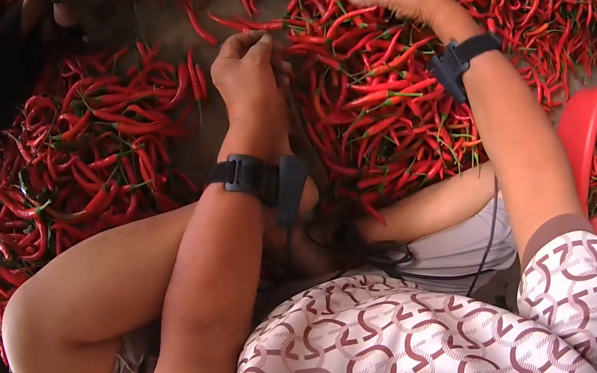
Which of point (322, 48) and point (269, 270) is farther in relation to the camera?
point (269, 270)

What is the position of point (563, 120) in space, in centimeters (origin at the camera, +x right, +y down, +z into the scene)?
(60.6, -16.3, 45.3)

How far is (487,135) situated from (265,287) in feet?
1.23

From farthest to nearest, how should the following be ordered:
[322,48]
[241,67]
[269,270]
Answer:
[269,270] → [322,48] → [241,67]

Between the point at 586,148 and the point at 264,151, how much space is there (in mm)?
595

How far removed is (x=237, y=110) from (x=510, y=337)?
313mm

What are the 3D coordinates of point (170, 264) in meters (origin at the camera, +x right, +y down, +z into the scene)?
(-0.126, 0.072, 0.254)

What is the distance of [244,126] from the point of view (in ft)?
0.93

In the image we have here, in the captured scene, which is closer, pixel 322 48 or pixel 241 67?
pixel 241 67

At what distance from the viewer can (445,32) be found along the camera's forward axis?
9.81 inches

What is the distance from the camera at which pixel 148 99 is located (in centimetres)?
36.4

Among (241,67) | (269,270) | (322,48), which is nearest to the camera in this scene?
(241,67)

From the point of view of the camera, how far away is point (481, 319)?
0.17m

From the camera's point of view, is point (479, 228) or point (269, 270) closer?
point (479, 228)

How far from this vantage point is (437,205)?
387 millimetres

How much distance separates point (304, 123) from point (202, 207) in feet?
0.64

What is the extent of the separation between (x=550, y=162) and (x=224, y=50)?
351 millimetres

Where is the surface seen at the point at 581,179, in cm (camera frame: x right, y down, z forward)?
(55.2, -1.8, 37.1)

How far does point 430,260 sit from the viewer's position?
1.233 feet

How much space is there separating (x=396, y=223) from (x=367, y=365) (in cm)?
28.0

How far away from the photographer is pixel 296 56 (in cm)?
38.1

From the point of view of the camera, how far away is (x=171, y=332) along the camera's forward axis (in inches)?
8.28

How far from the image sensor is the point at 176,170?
16.11 inches
